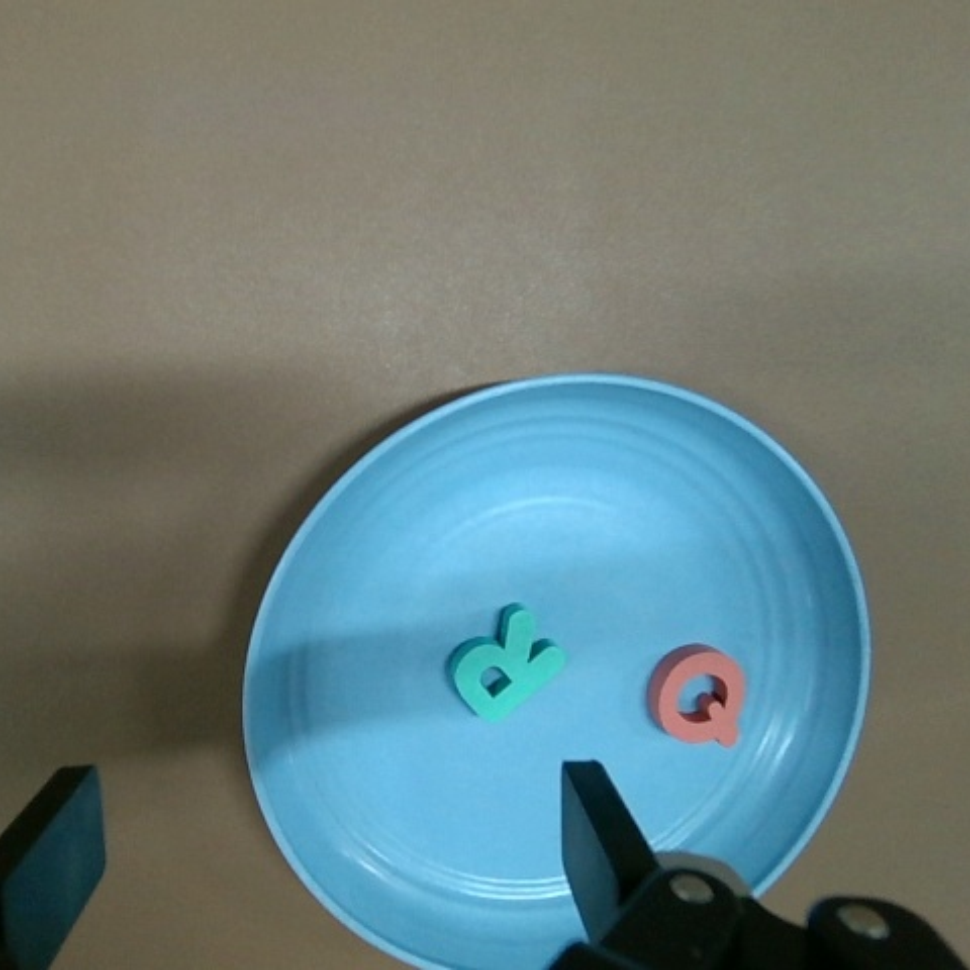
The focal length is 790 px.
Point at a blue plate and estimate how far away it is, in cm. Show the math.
Location: (603, 526)
Opposite edges: (249, 769), (855, 562)
Size in pixels = √((855 - 249)² + (769 - 562)²) = 640 px
Physical size ≈ 19.4 cm
Depth = focal length · physical size / size in pixels = 790 · 19.4 / 640 = 23.9 cm
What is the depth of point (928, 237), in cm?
25.5
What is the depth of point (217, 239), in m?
0.229
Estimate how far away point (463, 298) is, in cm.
24.0
